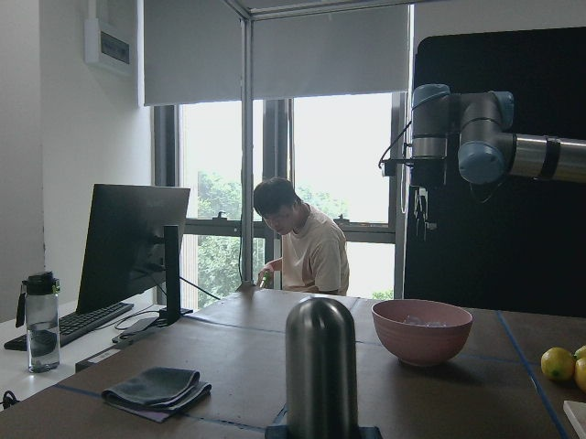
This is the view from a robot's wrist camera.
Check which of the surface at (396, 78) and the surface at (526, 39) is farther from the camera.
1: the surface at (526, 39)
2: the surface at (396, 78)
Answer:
2
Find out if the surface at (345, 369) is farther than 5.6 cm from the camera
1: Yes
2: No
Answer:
1
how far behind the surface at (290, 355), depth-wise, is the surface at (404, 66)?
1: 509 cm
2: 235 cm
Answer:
2
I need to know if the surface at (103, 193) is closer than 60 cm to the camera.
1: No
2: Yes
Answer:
1
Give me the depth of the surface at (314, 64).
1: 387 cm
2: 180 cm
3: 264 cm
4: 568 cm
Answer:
3
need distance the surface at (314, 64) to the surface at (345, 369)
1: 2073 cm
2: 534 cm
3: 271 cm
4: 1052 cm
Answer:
3
